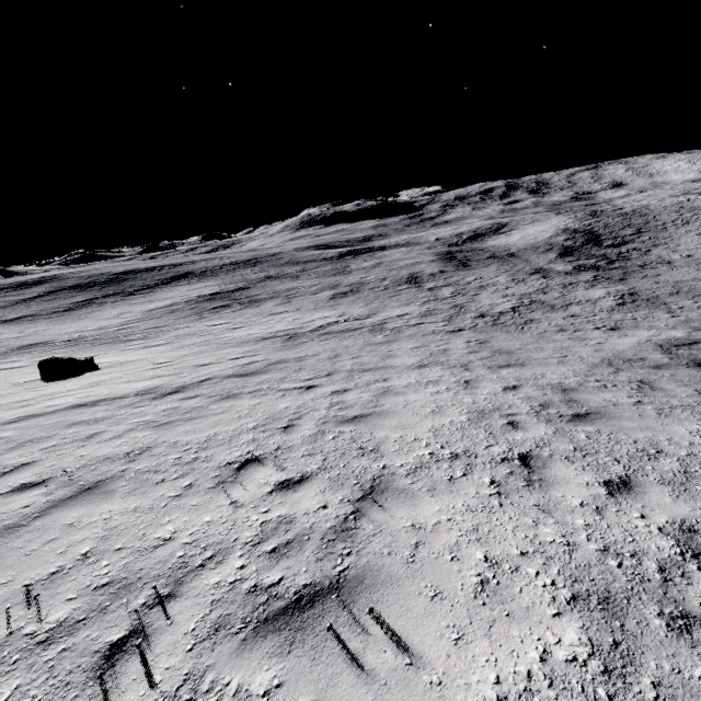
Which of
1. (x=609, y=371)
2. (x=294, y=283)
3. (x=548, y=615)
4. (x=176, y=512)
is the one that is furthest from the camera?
(x=294, y=283)

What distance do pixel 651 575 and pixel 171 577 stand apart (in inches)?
167

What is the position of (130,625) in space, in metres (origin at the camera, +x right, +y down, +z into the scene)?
(-1.79, 2.25, 2.86)

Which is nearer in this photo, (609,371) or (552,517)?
(552,517)

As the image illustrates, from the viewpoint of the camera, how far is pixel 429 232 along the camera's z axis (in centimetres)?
7931

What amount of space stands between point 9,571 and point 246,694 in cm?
311

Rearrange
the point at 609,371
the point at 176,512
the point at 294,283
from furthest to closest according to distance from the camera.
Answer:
the point at 294,283 > the point at 609,371 > the point at 176,512

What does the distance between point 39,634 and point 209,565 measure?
4.28 feet

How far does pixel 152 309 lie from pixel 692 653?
141 ft

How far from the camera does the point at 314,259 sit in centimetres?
6169

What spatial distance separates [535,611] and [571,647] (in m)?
0.30

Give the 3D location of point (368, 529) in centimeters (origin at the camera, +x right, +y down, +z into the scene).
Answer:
(19, 191, 374)

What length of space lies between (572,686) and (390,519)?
1.95 meters

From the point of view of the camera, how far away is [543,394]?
7746 mm

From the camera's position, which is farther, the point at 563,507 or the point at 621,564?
the point at 563,507

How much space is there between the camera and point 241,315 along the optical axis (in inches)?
1127

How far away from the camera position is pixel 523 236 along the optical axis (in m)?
55.3

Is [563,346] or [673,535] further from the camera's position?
[563,346]

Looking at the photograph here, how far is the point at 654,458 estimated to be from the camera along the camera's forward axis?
4910 mm

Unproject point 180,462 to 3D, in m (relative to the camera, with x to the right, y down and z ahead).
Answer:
(-2.75, 1.81, 5.66)

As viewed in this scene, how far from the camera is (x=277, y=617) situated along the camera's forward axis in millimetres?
2812

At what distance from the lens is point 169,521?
164 inches

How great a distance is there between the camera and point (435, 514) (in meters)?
3.89
